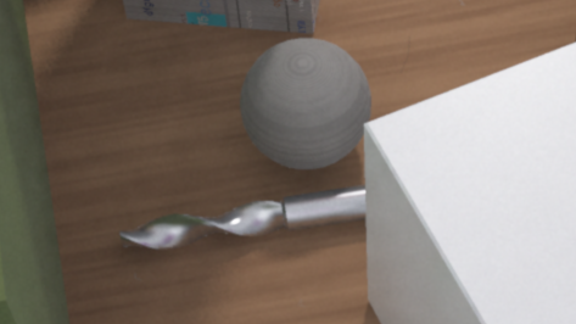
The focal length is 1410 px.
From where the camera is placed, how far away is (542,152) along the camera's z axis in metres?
0.356

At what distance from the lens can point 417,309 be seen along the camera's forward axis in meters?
0.386

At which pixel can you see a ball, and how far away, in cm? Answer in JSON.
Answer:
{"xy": [306, 104], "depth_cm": 43.9}

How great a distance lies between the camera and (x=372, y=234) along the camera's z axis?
15.88 inches

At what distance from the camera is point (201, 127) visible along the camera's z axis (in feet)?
1.587

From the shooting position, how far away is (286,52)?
0.447 metres
